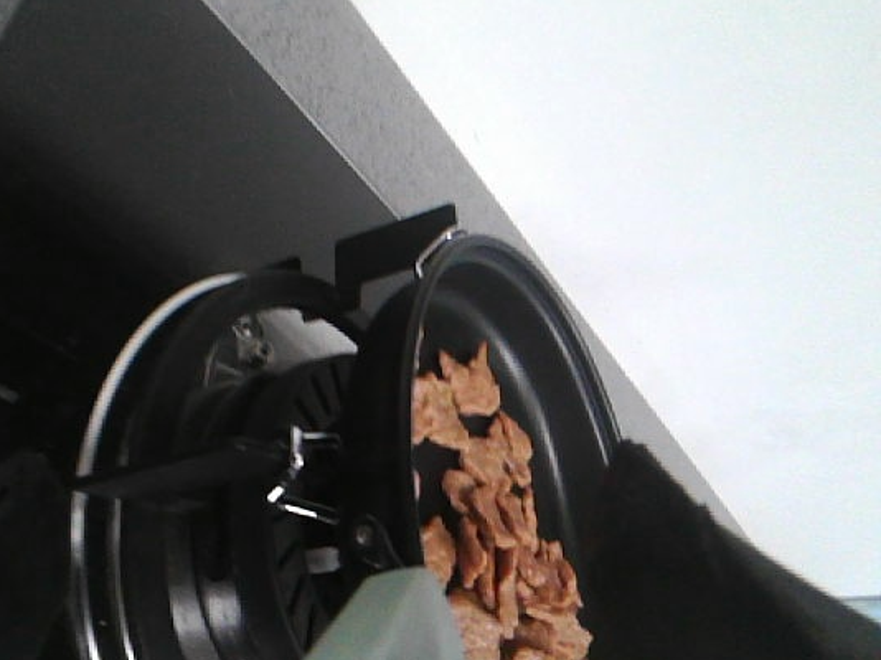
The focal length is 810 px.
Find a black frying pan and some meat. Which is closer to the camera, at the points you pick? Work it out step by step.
Black frying pan: at (479, 292), depth: about 26.0 cm
Meat: at (439, 548), depth: about 20.9 cm
Compare the depths: 20.9 < 26.0
Closer to the camera: meat
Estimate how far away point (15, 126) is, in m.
0.214
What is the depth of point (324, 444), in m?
0.195
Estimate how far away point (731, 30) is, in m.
0.385
